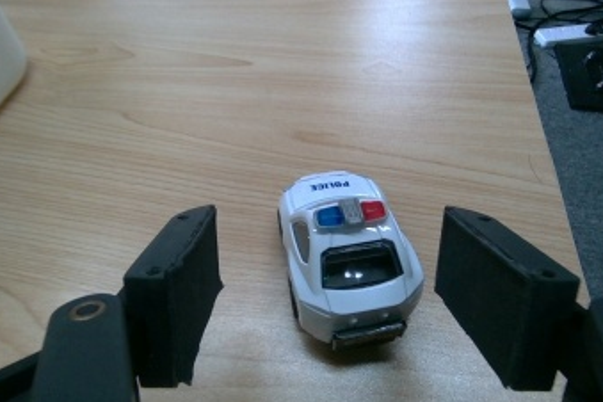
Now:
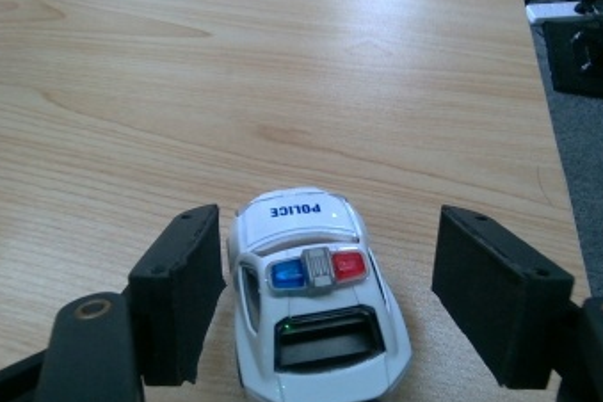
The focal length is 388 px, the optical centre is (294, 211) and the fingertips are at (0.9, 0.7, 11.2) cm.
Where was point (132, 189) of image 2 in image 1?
[198, 182]
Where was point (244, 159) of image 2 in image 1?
[285, 156]
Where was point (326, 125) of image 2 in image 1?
[350, 128]
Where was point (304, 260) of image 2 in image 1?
[341, 206]
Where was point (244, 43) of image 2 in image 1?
[279, 69]
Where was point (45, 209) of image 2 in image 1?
[131, 198]
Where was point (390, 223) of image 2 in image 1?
[404, 200]
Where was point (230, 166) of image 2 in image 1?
[274, 162]
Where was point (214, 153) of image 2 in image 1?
[260, 153]
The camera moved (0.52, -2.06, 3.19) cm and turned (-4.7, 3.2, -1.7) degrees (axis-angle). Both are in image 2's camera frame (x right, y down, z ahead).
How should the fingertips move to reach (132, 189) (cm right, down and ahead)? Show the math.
Match in image 1: (198, 182)
Lens distortion: small
Without the rotation = (198, 182) rotated by (4.7, -3.2, 1.7) degrees = (175, 146)
Disparity in x = 175 - 132 = 43 px
Pixels from centre = 175 - 294 = -119 px
Depth = (focal length * move right - pixels from centre * move ahead) / disparity = (388 * 0.52 - (-119) * 3.19) / 43 = (201.76 - (-379.61)) / 43 = 581.37 / 43 = 13.5 cm
Right of the camera = (x - centre x) * depth / focal length = (132 - 294) * 13.5 / 388 = -5.6 cm
Down from the camera = (y - centre y) * depth / focal length = (189 - 211) * 13.5 / 388 = -0.8 cm
Offset = (right, down, depth) - fingertips = (-5.6, -0.8, 13.5) - (0.9, 0.7, 11.2) = (-6.5, -1.5, 2.3) cm
Is that point where the fingertips would close? no
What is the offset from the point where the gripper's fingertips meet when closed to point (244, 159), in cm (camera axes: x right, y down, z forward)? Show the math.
Match in image 1: (285, 156)
Lens distortion: small
Without the rotation = (285, 156) rotated by (4.7, -3.2, 1.7) degrees = (265, 122)
Disparity in y = 122 - 159 = -37 px
Pixels from centre = 122 - 211 = -89 px
Depth = (focal length * move down - pixels from centre * move ahead) / disparity = (388 * (-2.06) - (-89) * 3.19) / (-37) = (-799.28 - (-283.91)) / (-37) = -515.37 / (-37) = 13.9 cm
Right of the camera = (x - centre x) * depth / focal length = (244 - 294) * 13.9 / 388 = -1.8 cm
Down from the camera = (y - centre y) * depth / focal length = (159 - 211) * 13.9 / 388 = -1.9 cm
Offset = (right, down, depth) - fingertips = (-1.8, -1.9, 13.9) - (0.9, 0.7, 11.2) = (-2.7, -2.6, 2.7) cm
Is that point where the fingertips would close? no
